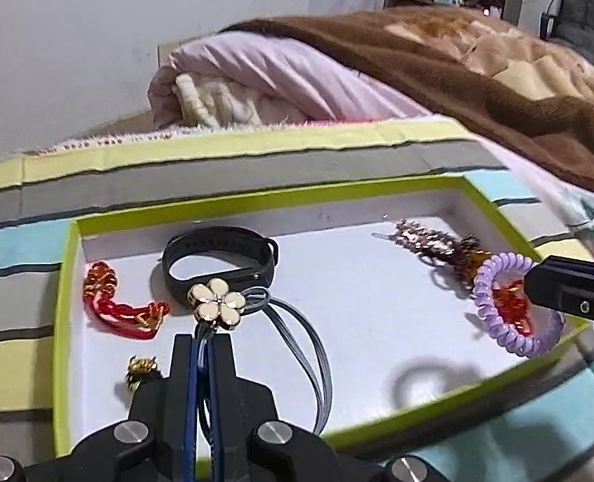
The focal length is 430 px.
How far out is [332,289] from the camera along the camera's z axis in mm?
255

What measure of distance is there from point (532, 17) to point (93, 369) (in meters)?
2.702

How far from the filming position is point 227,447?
75 millimetres

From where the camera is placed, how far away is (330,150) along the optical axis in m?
0.382

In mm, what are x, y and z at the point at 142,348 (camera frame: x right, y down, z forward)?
(-77, 55, 205)

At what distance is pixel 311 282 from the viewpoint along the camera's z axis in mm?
257

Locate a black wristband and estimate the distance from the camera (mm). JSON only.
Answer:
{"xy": [219, 258], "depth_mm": 261}

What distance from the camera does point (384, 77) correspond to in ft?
1.996

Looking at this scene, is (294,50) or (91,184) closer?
(91,184)

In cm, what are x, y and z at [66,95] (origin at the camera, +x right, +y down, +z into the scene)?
(-66.4, -43.8, 109.0)

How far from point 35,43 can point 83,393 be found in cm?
114.0

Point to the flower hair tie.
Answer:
(219, 303)

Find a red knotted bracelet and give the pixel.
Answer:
(112, 309)

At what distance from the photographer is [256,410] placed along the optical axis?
88mm

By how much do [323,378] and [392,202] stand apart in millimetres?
146

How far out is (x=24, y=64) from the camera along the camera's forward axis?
0.937m

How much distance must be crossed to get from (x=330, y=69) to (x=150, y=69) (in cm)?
94.4

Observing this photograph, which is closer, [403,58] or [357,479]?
[357,479]

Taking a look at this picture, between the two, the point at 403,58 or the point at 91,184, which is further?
the point at 403,58

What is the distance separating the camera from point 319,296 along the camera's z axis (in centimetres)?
24.9
